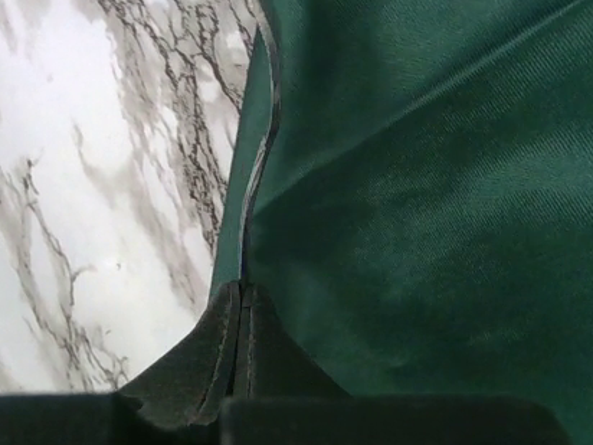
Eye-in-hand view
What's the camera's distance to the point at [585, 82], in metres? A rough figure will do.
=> 0.12
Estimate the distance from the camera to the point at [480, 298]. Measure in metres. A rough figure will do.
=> 0.14
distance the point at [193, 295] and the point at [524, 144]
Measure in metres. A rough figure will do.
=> 0.12
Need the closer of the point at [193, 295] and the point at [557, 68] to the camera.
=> point at [557, 68]
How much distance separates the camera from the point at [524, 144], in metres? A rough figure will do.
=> 0.13
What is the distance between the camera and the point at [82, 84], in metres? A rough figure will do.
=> 0.21
